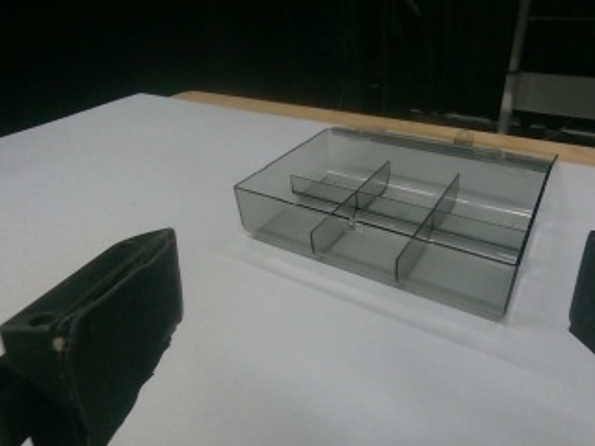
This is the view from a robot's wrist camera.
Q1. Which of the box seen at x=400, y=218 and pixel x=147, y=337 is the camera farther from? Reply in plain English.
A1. The box seen at x=400, y=218 sits farther back.

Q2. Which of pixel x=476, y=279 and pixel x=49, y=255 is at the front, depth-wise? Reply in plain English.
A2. Pixel x=476, y=279 is nearer.

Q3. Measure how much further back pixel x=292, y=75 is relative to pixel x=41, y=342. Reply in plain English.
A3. Pixel x=292, y=75 is 1548 mm farther back.

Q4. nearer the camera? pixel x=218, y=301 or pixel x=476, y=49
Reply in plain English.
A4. The nearer one is pixel x=218, y=301.

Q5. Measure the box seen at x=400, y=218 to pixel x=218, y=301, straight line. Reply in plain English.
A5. Close to 139 mm.

